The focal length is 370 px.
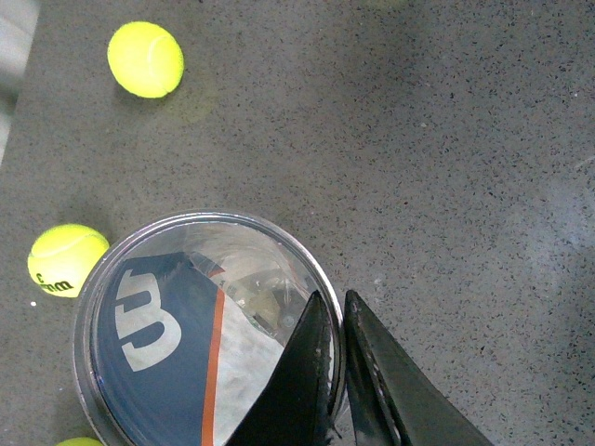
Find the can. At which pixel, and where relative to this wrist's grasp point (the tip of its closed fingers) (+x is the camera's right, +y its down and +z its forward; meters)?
(178, 325), offset (-0.050, 0.012, 0.025)

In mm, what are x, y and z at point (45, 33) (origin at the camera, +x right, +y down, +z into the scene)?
(-296, -229, 433)

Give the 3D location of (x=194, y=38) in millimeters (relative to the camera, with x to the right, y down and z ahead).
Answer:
(-105, -196, 380)

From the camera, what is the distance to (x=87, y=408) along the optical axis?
0.10m

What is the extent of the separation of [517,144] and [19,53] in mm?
532

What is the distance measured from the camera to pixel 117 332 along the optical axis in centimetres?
11.3

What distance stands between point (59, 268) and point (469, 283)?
1.104 ft

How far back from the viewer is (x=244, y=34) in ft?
1.20

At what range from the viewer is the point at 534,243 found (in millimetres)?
278

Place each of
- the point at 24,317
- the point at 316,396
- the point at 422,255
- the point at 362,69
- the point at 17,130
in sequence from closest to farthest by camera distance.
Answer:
1. the point at 316,396
2. the point at 422,255
3. the point at 362,69
4. the point at 24,317
5. the point at 17,130

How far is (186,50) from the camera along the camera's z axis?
1.247ft

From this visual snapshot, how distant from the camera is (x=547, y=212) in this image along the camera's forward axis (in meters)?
0.28

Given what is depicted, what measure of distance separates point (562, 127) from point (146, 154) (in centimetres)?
36.9

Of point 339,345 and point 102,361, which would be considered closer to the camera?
point 339,345

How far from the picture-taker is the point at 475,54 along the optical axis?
308 mm

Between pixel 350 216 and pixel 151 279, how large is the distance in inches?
8.53

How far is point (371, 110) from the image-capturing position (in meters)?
0.32

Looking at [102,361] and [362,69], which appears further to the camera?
[362,69]
